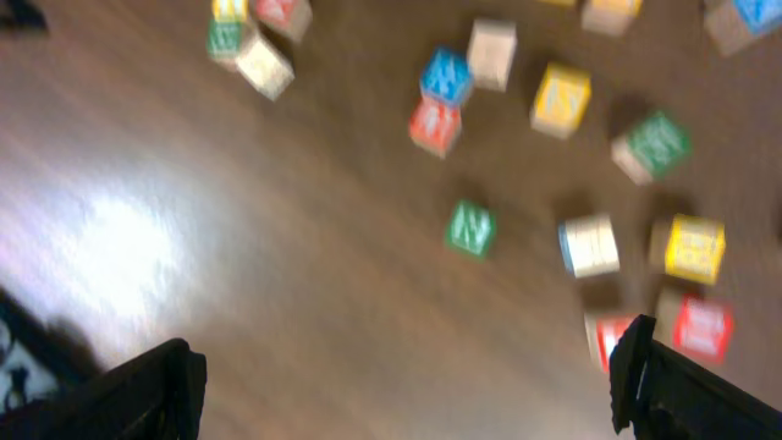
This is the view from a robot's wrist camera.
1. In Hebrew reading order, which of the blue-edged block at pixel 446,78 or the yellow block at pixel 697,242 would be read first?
the yellow block
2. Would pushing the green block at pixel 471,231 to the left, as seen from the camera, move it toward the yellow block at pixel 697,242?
no
